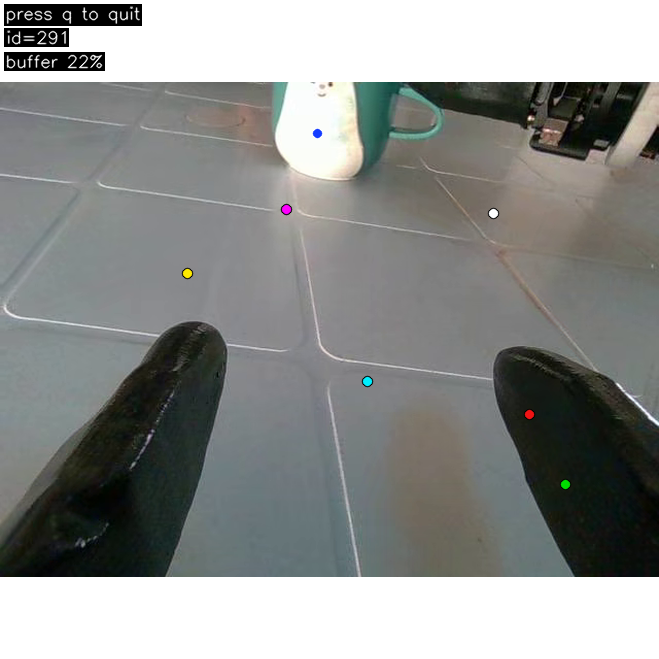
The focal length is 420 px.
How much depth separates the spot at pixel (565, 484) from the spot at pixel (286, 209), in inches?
about 6.4 inches

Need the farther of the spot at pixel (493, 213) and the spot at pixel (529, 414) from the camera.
the spot at pixel (493, 213)

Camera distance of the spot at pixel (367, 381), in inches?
about 5.7 inches

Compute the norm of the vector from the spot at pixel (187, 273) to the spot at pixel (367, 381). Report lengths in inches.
about 3.6 inches

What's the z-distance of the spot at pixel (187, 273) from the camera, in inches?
about 7.0 inches

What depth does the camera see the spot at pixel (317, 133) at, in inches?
about 9.6 inches

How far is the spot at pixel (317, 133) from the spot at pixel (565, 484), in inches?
about 9.0 inches

